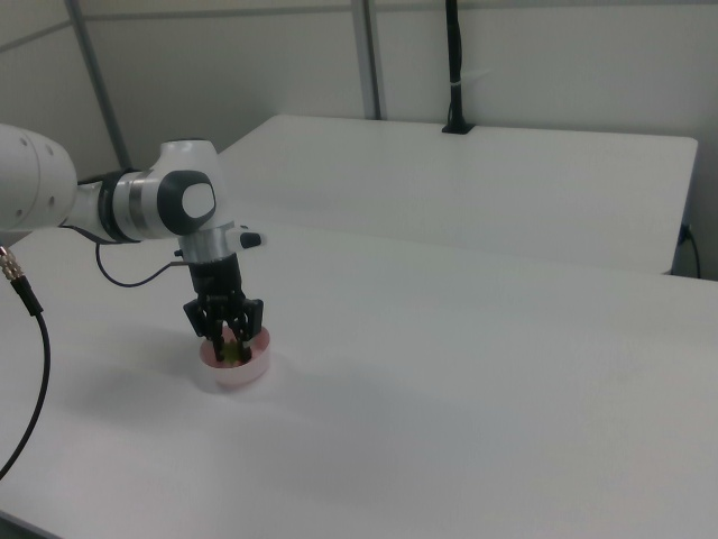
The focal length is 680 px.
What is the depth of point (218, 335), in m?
1.107
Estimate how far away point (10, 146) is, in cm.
66.6
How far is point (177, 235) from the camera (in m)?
0.935
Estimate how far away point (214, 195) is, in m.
1.002
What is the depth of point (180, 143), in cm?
97.2
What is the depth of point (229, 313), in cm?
106.1
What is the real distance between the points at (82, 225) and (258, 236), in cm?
25.3
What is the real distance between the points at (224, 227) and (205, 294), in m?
0.108
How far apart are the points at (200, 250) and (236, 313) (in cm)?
11.9
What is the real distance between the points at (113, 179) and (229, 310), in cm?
26.2
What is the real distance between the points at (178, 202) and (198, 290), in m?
0.181
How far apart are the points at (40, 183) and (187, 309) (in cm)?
43.5
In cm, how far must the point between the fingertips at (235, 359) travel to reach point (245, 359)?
3.0
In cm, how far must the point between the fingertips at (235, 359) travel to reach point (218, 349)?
3.2
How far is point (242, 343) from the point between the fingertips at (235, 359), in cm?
4.5
